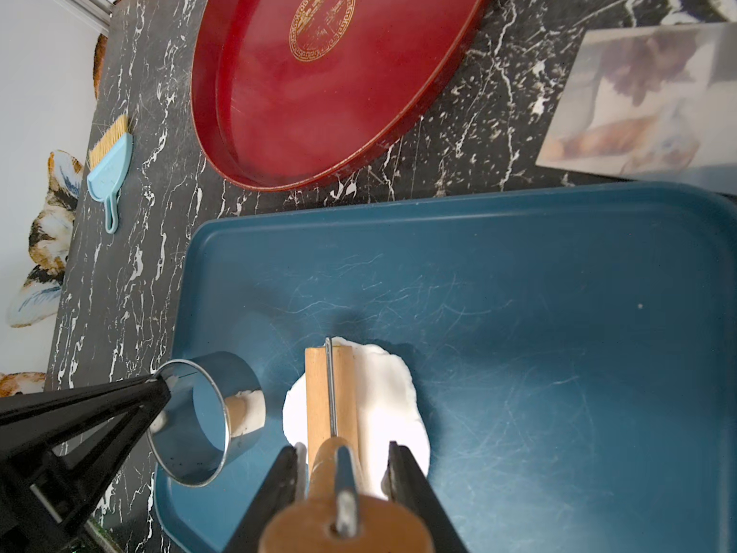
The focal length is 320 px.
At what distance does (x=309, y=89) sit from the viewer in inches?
11.11

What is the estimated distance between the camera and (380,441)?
186mm

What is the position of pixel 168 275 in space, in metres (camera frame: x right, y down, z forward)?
(-0.232, -0.002, 0.355)

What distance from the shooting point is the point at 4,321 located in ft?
1.61

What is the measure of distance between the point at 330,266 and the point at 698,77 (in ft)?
0.71

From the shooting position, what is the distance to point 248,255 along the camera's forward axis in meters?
0.29

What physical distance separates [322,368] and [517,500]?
118 millimetres

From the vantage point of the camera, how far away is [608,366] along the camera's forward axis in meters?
0.16

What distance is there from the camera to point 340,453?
0.08 metres

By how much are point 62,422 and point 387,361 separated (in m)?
0.18

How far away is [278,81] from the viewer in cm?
30.4

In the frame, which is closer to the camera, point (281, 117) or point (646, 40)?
point (646, 40)

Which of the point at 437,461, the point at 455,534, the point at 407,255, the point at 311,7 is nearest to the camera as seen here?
the point at 455,534

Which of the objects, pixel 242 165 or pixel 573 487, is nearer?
pixel 573 487

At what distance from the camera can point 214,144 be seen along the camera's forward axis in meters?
0.32

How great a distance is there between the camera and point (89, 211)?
0.49 m

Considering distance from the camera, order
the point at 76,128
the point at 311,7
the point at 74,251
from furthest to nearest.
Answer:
the point at 76,128, the point at 74,251, the point at 311,7

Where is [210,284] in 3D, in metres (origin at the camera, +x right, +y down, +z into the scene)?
(-0.158, 0.007, 0.308)

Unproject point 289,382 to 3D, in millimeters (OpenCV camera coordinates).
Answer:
(-62, 77, 244)

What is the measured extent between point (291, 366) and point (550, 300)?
0.18 metres

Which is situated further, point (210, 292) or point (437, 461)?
point (210, 292)

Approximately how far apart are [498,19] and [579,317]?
18.0 cm

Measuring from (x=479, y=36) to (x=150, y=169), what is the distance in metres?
0.41
